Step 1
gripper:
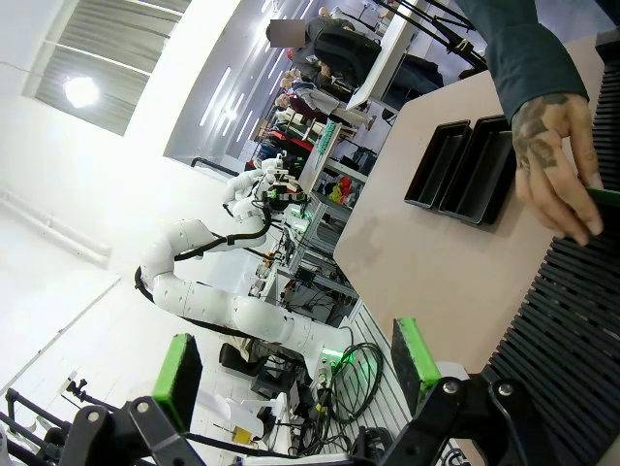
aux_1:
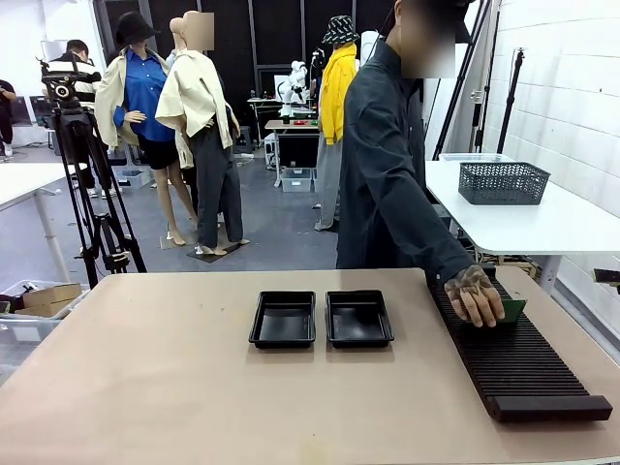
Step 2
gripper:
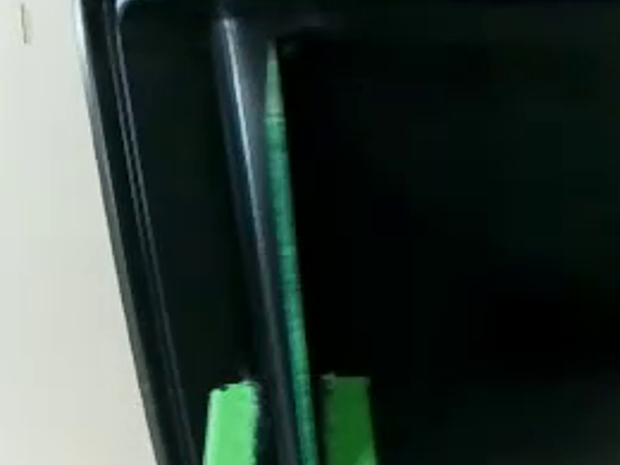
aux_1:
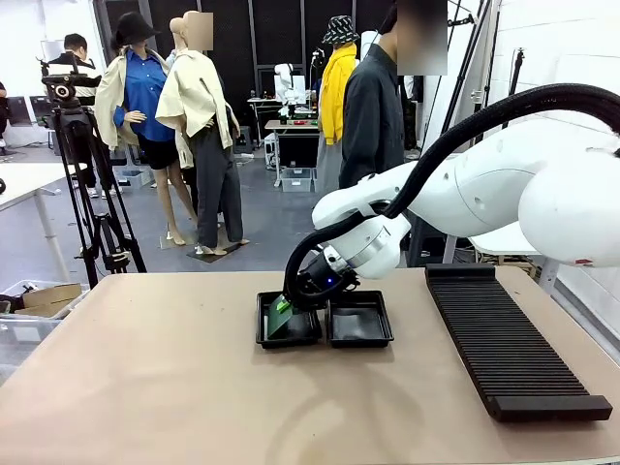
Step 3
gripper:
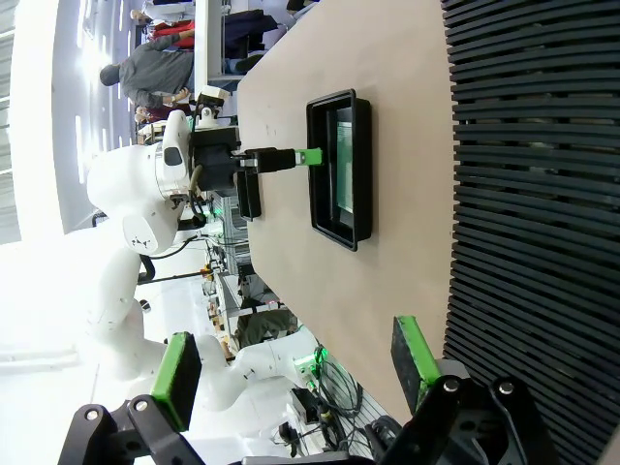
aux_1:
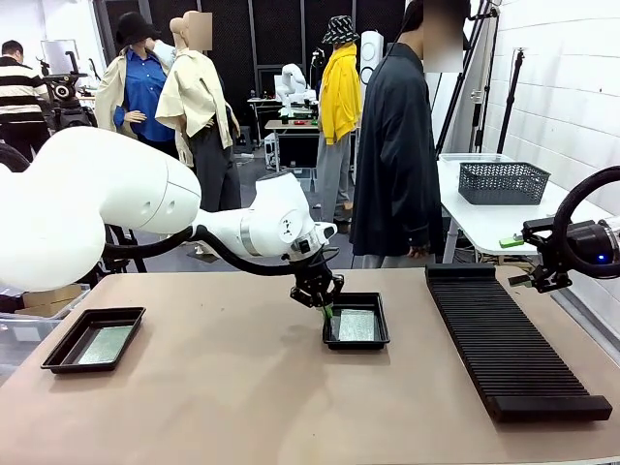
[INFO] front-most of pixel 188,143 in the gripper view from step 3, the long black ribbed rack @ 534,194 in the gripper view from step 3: the long black ribbed rack @ 534,194 in the gripper view from step 3
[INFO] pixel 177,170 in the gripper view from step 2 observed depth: 0.2 metres
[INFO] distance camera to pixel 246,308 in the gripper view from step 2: 0.2 metres
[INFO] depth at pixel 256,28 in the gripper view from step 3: 2.4 metres
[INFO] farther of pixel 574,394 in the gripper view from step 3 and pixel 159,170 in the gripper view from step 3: pixel 159,170 in the gripper view from step 3
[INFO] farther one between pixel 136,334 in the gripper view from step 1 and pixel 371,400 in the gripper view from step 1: pixel 136,334 in the gripper view from step 1
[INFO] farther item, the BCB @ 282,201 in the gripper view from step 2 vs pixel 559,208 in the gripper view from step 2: the BCB @ 282,201 in the gripper view from step 2
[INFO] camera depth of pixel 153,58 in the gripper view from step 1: 3.6 metres
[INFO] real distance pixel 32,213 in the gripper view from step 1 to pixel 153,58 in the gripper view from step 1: 2.5 metres
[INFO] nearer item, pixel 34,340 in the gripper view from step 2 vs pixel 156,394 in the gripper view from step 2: pixel 156,394 in the gripper view from step 2
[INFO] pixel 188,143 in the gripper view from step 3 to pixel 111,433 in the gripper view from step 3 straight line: 0.4 metres
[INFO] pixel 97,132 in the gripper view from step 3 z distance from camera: 4.7 metres
